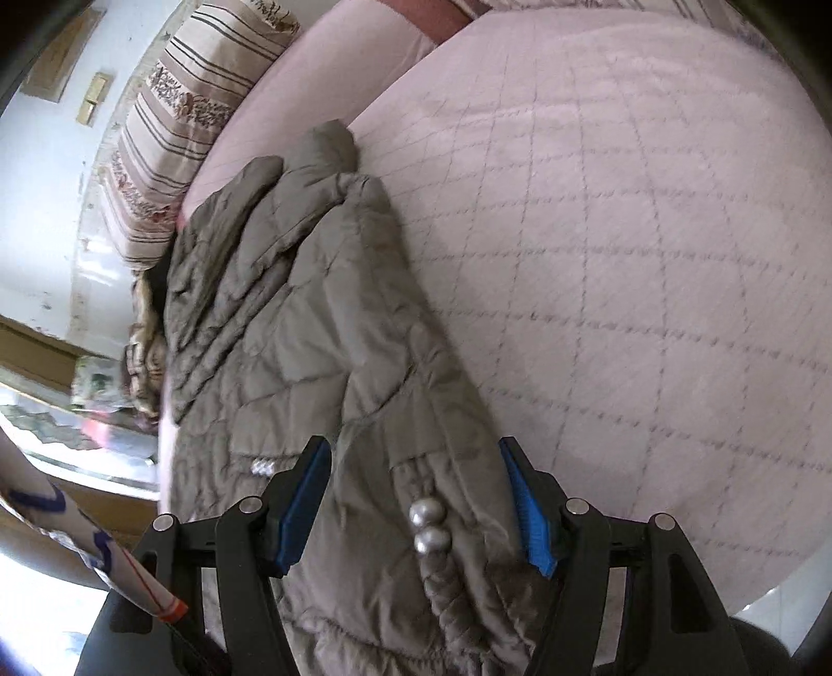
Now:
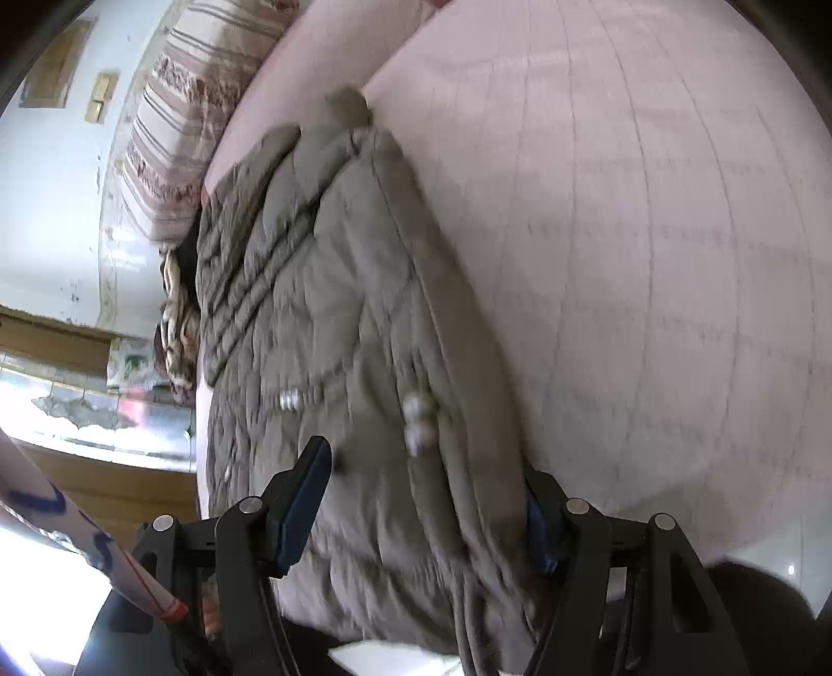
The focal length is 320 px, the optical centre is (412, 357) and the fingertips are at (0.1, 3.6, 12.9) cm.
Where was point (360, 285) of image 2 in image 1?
[343, 358]
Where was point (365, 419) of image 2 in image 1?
[359, 512]
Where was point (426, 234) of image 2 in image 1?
[419, 314]
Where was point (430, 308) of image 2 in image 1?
[434, 406]
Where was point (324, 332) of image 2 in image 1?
[303, 404]
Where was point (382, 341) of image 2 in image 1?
[371, 427]
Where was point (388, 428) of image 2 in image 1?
[385, 522]
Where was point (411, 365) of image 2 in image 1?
[415, 466]
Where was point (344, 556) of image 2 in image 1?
[339, 638]
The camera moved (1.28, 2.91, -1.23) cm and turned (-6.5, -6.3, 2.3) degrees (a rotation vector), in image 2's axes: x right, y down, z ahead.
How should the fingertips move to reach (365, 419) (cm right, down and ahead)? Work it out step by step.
Same point in image 1: (359, 512)
Lens distortion: too large to triangulate
Depth ≈ 15.8 cm
Right of the camera = (x - centre x) × depth / focal length = (365 - 412) × 15.8 / 320 = -2.3 cm
Down from the camera = (y - centre y) × depth / focal length = (419 - 357) × 15.8 / 320 = 3.1 cm
From the fingertips = (right, down, depth) - fingertips = (-2.3, 3.1, 15.8) - (0.1, 3.6, 12.9) = (-2.4, -0.5, 2.9) cm
Would closing now pinch that exact spot? no
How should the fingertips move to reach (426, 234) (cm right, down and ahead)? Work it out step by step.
Same point in image 1: (419, 314)
Lens distortion: too large to triangulate
Depth ≈ 18.0 cm
Right of the camera ≈ 0.8 cm
Down from the camera ≈ -7.3 cm
From the fingertips = (right, down, depth) - fingertips = (0.8, -7.3, 18.0) - (0.1, 3.6, 12.9) = (0.7, -10.9, 5.1) cm
Would closing now pinch that exact spot? no
